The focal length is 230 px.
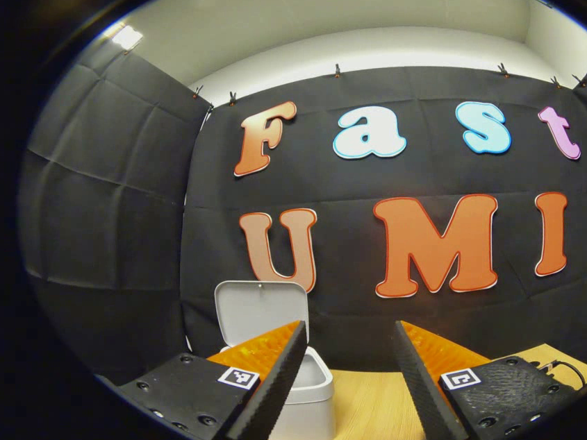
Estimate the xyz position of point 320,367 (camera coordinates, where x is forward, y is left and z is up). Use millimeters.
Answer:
(387, -34, -368)

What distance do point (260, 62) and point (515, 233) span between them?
6.459ft

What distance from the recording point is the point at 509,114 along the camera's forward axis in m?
0.424

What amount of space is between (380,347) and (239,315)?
1.569 ft

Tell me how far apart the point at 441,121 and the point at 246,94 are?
3.630ft

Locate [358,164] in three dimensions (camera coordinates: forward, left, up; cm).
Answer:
(69.2, -21.1, 20.9)

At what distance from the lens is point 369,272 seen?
61.3cm

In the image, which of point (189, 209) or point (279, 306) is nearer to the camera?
point (279, 306)

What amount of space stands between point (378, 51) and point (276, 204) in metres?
1.165

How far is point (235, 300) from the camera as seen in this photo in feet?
1.511

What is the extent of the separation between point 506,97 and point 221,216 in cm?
132.0

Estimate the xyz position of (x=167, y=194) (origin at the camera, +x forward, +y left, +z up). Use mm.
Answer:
(878, 576, 119)

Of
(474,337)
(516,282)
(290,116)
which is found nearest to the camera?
(516,282)

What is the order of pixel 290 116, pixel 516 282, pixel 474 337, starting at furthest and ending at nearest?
pixel 290 116 > pixel 474 337 > pixel 516 282

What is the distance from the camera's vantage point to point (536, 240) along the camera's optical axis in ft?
1.131

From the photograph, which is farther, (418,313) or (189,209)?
(189,209)

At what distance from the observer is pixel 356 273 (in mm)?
628

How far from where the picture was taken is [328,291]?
0.657 m

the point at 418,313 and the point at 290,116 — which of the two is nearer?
the point at 418,313

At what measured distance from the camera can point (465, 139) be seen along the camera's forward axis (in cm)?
50.9

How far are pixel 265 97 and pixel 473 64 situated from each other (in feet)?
3.635

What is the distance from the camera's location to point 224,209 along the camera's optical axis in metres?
0.912

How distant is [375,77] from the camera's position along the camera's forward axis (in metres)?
0.756
